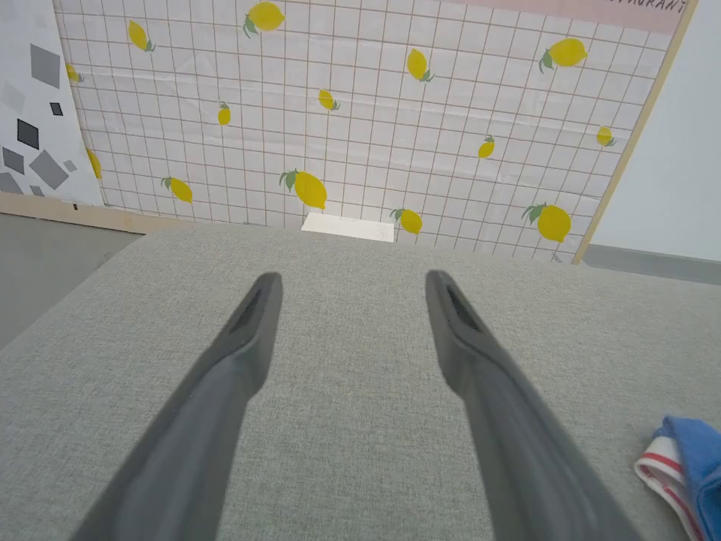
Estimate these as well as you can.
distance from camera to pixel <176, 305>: 28.3 centimeters
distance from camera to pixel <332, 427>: 20.7 centimeters
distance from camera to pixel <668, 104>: 82.9 centimeters
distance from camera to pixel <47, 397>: 20.4 centimeters
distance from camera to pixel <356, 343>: 26.2 centimeters
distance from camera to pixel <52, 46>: 68.9 centimeters
